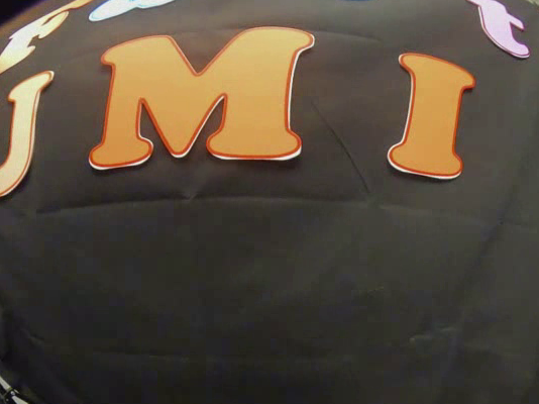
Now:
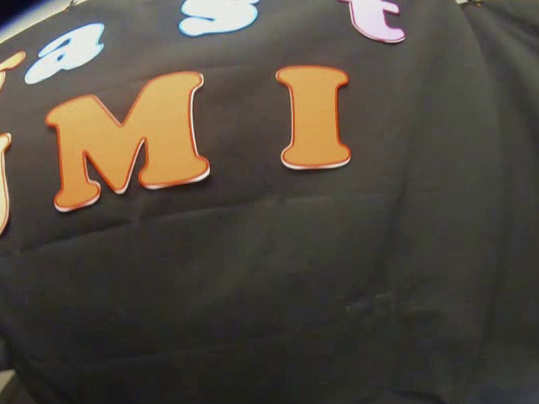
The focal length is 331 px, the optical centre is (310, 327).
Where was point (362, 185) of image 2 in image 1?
[465, 205]
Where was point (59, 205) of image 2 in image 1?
[94, 162]
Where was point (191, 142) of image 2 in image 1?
[284, 112]
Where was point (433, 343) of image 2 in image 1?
[482, 384]
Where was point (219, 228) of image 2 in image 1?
[295, 224]
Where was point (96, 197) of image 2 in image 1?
[145, 158]
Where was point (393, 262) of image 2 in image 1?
[471, 294]
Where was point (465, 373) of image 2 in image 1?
out of view
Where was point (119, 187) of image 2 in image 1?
[178, 150]
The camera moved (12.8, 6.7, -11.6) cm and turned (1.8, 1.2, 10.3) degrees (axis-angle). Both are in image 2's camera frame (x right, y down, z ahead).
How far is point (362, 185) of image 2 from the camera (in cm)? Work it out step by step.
Same point in image 1: (465, 205)
Lens distortion: too large to triangulate
Depth by eye ≈ 71.8 cm
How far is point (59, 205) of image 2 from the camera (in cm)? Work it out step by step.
Same point in image 1: (94, 162)
Lens distortion: too large to triangulate
Depth by eye ≈ 54.8 cm
